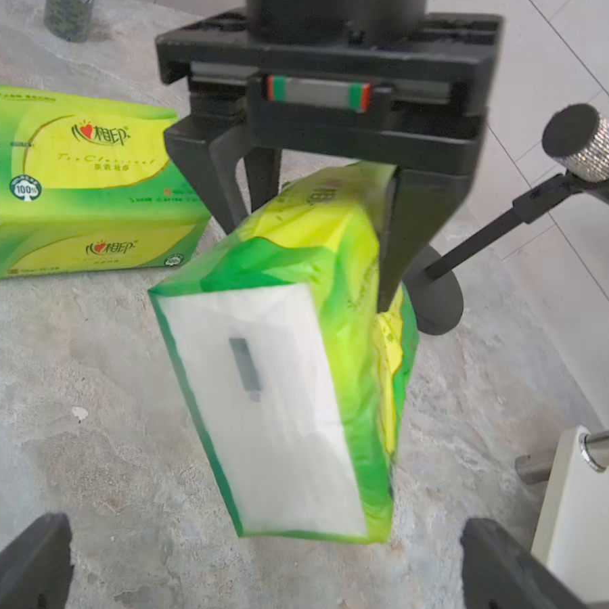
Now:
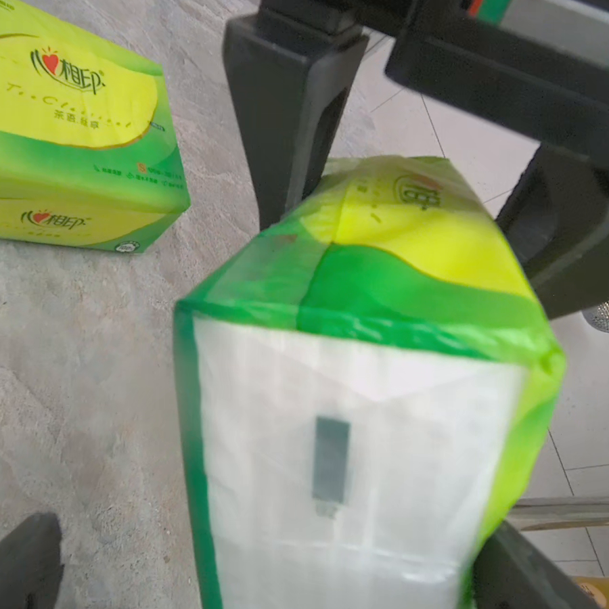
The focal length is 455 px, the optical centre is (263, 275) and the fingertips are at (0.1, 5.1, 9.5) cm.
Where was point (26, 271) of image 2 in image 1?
[99, 293]
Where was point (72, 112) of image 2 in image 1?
[107, 163]
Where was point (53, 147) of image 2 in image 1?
[97, 191]
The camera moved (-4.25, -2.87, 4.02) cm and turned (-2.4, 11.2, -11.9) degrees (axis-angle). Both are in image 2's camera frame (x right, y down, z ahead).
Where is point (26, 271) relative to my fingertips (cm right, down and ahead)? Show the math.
Same point in image 1: (99, 293)
Lens distortion: small
With the camera's turn undone = (99, 293) rotated by (2.4, -11.2, 11.9) degrees = (-8, 227)
Parallax in y = 227 − 271 = -44 px
Pixels from centre = 227 − 275 = -48 px
Depth = (focal length × move down − pixels from centre × move ahead) ÷ parallax = (455 × (-2.87) − (-48) × 4.02) ÷ (-44) = (-1305.85 − (-192.96)) ÷ (-44) = -1112.89 ÷ (-44) = 25.3 cm
Right of the camera = (x − centre x) × depth ÷ focal length = (26 − 263) × 25.3 ÷ 455 = -13.2 cm
Down from the camera = (y − centre y) × depth ÷ focal length = (271 − 275) × 25.3 ÷ 455 = -0.2 cm
From the fingertips = (right, down, depth) − fingertips = (-13.2, -0.2, 25.3) − (0.1, 5.1, 9.5) = (-13.3, -5.3, 15.8) cm
Between the fingers? no
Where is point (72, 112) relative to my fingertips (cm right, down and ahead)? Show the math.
Same point in image 1: (107, 163)
Lens distortion: small
With the camera's turn undone = (107, 163) rotated by (2.4, -11.2, 11.9) degrees = (29, 89)
Parallax in x = 29 − 72 = -43 px
Pixels from centre = 29 − 263 = -234 px
Depth = (focal length × move right − pixels from centre × move ahead) ÷ parallax = (455 × (-4.25) − (-234) × 4.02) ÷ (-43) = (-1933.75 − (-940.68)) ÷ (-43) = -993.07 ÷ (-43) = 23.1 cm
Right of the camera ≈ -9.7 cm
Down from the camera ≈ -7.7 cm
From the fingertips = (right, down, depth) − fingertips = (-9.7, -7.7, 23.1) − (0.1, 5.1, 9.5) = (-9.8, -12.8, 13.6) cm
Between the fingers? no
